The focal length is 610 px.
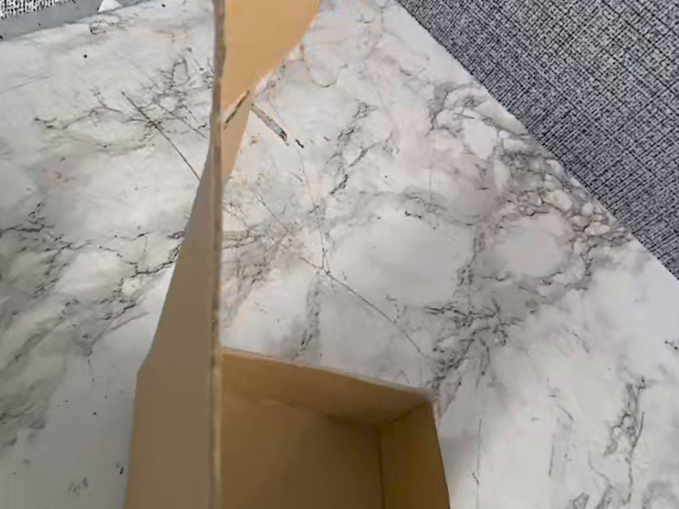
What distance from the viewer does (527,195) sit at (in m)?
0.62

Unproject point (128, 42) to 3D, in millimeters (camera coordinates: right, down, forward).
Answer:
(-165, -155, 448)

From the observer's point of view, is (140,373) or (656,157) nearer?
(140,373)

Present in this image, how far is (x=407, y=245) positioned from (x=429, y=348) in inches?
3.17

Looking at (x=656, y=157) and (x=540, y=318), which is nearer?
(x=540, y=318)

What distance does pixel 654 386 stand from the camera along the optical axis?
0.57 meters

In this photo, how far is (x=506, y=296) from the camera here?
531 millimetres

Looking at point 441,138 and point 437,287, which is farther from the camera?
point 441,138

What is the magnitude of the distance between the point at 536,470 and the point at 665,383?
0.19m

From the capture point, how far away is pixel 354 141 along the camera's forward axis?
52.9 centimetres

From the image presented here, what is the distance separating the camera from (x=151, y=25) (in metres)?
0.47

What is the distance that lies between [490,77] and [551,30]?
0.08 meters

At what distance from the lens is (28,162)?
35.0 centimetres

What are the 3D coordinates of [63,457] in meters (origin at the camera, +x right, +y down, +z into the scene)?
(-0.136, 0.095, 0.285)

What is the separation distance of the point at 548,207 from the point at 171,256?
0.39m

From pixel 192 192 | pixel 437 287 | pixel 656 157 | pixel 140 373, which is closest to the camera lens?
pixel 140 373

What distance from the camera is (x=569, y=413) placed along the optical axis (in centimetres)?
50.2

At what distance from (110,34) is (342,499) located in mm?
346

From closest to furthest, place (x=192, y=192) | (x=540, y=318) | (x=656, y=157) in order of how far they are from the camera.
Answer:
(x=192, y=192)
(x=540, y=318)
(x=656, y=157)

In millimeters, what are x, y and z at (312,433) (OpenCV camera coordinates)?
(-19, 95, 360)

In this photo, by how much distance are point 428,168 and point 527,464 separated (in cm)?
23.4

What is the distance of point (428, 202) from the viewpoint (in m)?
0.54

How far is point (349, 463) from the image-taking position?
0.37 meters
